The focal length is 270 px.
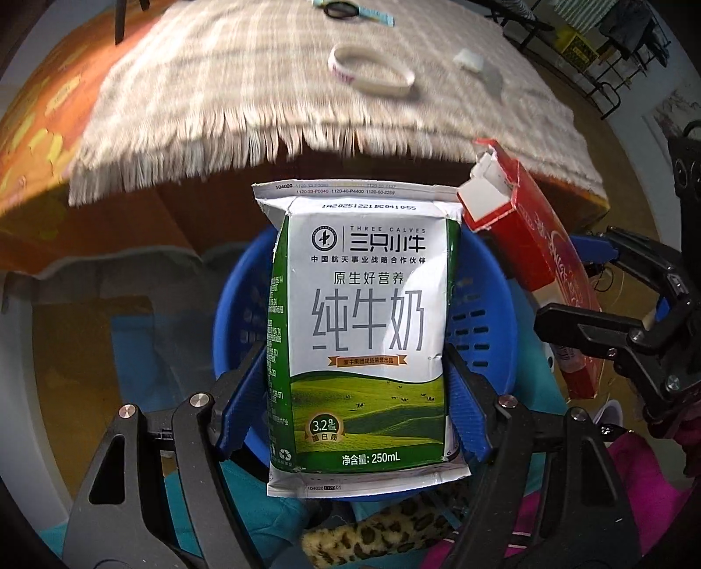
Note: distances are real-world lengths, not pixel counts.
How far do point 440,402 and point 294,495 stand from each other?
0.065 meters

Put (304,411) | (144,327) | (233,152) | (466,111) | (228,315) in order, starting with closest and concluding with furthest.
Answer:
(304,411), (233,152), (228,315), (466,111), (144,327)

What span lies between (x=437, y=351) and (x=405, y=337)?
1.4 cm

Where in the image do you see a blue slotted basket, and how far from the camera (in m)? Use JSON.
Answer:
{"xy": [482, 324], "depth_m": 0.247}

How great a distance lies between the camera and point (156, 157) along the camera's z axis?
12.7cm

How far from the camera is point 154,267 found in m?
0.373

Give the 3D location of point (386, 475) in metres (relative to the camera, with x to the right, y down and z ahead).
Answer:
(0.013, 0.073, 0.079)

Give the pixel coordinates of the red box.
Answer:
[534, 267]

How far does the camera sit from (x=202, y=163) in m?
0.136

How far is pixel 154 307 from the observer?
364mm

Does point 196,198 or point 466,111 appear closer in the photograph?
point 196,198

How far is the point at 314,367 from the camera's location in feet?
0.282

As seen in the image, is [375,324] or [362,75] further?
[362,75]

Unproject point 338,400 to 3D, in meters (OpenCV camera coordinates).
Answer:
(-0.004, 0.042, 0.085)

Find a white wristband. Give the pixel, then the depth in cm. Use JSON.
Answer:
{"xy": [373, 74], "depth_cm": 17.8}

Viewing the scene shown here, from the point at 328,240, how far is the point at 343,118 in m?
0.116

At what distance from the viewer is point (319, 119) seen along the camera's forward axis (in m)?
0.152

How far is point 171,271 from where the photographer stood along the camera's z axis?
1.236 ft

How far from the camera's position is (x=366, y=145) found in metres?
0.157

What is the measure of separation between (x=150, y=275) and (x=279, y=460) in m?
0.436
